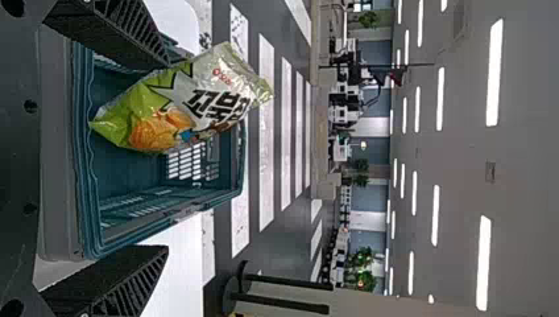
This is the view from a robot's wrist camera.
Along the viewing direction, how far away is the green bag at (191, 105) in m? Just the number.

0.37

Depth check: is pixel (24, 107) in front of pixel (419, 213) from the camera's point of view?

Yes

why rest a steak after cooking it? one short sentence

Resting lets the juices settle so less runs out when you cut it.

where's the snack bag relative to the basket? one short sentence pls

The snack bag is in the teal and grey basket.

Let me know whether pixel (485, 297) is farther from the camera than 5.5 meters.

No

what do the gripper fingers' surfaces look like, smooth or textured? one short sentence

The black gripper fingers have a ridged texture.

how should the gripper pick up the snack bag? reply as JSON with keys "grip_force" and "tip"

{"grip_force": "light", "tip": "Pinch a sealed edge or loose fold of the bag so the contents don't get crushed."}

